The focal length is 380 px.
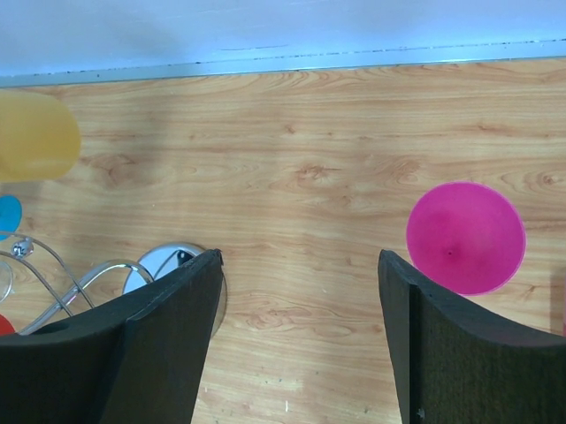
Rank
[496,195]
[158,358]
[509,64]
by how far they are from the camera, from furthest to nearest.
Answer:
[509,64]
[496,195]
[158,358]

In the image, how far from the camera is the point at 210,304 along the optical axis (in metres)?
0.14

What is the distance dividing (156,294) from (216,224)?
1.388ft

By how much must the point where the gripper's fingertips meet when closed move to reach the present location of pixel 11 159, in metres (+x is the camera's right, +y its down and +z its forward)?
(-0.216, -0.060, 0.162)

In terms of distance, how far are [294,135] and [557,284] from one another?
1.158 feet

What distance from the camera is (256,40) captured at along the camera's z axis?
534 millimetres

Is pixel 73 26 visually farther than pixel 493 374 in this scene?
Yes

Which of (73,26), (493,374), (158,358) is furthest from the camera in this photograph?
(73,26)

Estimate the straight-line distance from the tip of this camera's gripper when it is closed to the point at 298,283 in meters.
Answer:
0.32

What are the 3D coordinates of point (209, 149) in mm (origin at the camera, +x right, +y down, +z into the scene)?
(-103, -89, 549)

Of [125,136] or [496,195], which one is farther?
[125,136]

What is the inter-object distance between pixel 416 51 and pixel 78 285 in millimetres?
566

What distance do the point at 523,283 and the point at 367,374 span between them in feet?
0.64

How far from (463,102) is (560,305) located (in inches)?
9.89

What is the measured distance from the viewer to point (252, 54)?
564 mm

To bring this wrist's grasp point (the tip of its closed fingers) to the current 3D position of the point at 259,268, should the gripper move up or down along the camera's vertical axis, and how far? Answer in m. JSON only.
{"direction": "down", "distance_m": 0.053}

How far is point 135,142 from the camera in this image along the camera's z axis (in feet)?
1.95

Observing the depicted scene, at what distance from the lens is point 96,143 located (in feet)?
2.03

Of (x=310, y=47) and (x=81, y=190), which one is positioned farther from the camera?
(x=81, y=190)

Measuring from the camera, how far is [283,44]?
0.54 meters

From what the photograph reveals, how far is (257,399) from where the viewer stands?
450 millimetres

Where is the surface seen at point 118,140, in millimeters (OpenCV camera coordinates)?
(-253, -112, 607)

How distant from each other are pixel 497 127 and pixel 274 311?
0.34 meters

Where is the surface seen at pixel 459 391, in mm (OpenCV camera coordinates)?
(31, 32, 65)

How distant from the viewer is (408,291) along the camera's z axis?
0.323ft

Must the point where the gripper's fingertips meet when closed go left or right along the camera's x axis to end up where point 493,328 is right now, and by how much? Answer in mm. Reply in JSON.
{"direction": "right", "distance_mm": 35}

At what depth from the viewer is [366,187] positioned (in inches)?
18.21
